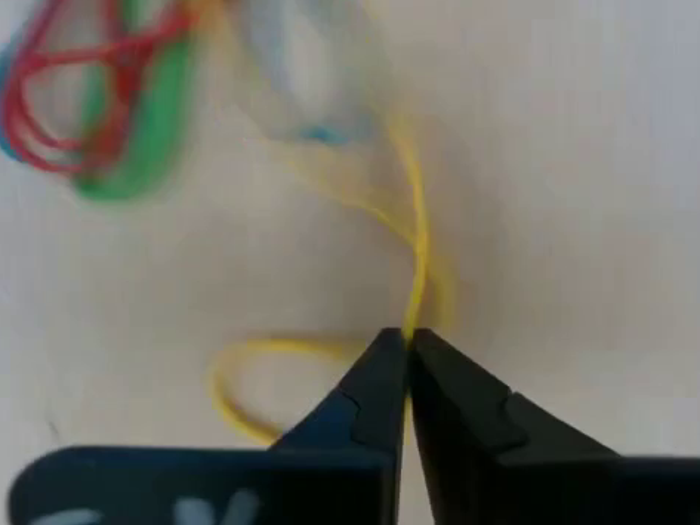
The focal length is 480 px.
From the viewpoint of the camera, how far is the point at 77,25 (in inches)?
4.17

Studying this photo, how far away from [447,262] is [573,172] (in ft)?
0.112

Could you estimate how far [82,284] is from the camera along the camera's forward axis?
0.119 m

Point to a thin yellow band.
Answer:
(415, 249)

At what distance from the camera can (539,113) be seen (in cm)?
10.5

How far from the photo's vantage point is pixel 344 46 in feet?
0.342

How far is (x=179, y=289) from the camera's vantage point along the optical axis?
0.118 meters

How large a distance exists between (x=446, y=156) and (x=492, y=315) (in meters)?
0.039

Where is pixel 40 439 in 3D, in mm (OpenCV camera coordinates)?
(-85, 49, 129)

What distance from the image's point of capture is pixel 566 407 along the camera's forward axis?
11.8cm

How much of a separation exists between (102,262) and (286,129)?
0.185ft

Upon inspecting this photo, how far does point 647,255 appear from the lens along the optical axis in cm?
11.0

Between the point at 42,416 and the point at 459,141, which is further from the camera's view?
the point at 42,416

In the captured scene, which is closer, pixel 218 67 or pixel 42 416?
pixel 218 67

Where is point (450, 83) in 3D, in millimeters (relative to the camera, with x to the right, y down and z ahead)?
(22, -39, 105)

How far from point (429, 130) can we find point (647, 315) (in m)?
0.067

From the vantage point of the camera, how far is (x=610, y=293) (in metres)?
0.112
